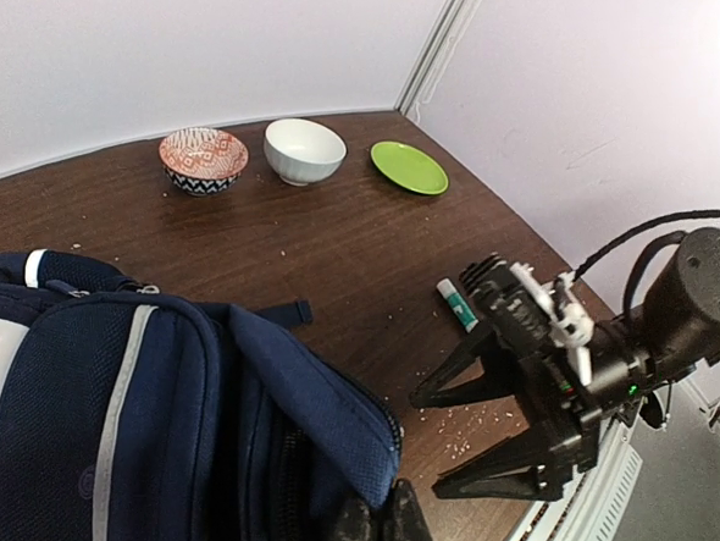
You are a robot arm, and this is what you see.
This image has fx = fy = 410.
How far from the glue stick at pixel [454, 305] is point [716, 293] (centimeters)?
roughly 38.5cm
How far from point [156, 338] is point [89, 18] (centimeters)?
roughly 48.9cm
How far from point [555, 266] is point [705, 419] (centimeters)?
roughly 47.2cm
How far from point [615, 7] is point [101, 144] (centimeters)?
roughly 91.7cm
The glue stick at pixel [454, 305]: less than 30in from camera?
Yes.
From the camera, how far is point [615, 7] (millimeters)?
I'd say 559mm.
